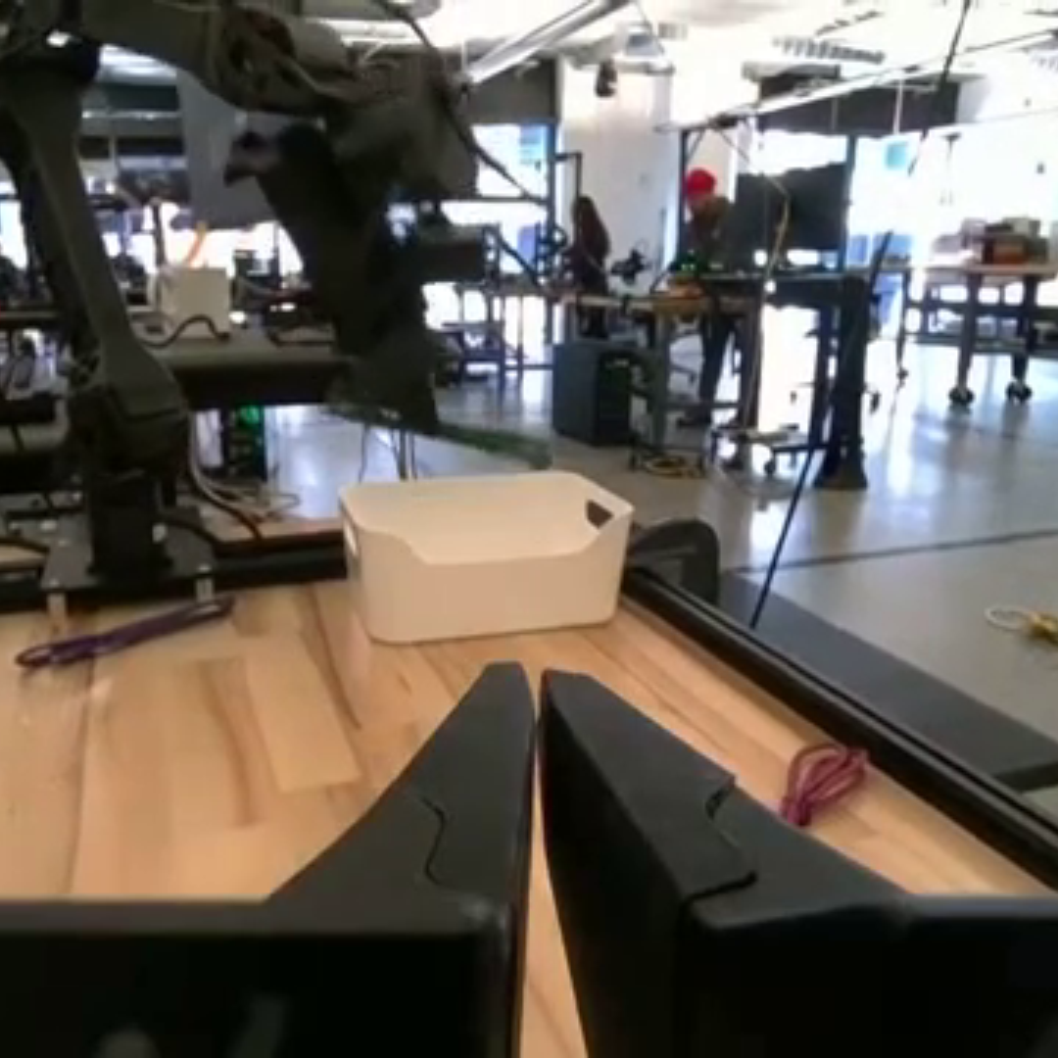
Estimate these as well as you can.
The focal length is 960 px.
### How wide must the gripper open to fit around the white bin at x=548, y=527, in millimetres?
190 mm.

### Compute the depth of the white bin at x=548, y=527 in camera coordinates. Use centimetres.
77.2 cm.

